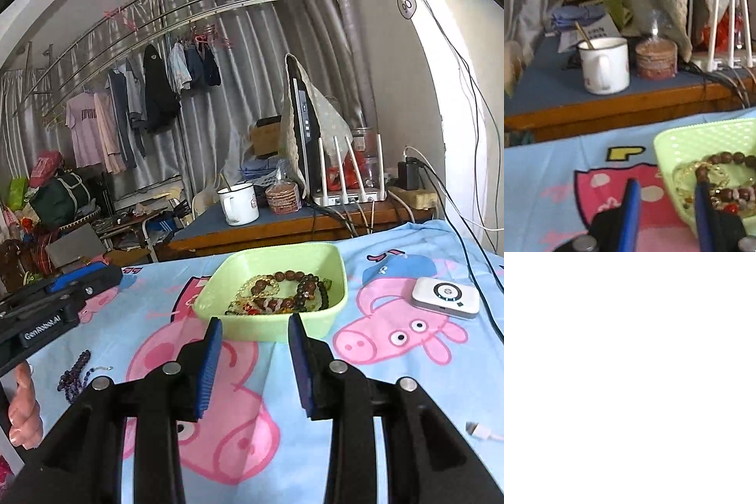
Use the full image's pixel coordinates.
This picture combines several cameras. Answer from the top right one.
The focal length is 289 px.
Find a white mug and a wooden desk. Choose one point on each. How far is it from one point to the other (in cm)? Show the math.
White mug: at (604, 63), depth ≈ 47.0 cm
Wooden desk: at (615, 103), depth ≈ 50.1 cm
Offset across the image ≈ 6.7 cm
Depth offset = 50.1 - 47.0 = 3.1 cm
Total distance = √(offset across the image² + depth offset²) = √(6.7² + 3.1²) = 7.4 cm
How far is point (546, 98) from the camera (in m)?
0.514
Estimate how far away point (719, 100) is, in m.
0.555
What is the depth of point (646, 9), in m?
0.743
